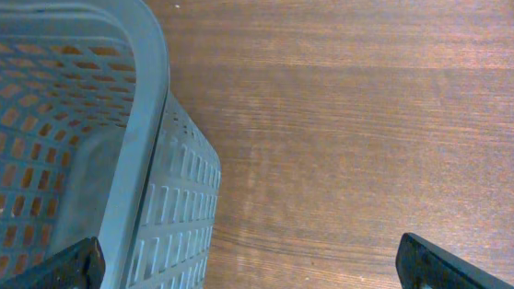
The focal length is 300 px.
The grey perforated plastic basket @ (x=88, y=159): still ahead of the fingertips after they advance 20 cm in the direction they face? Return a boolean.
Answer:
True
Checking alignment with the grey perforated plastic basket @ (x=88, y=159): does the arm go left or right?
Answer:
Left
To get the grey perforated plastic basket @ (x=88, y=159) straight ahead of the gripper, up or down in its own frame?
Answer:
Down
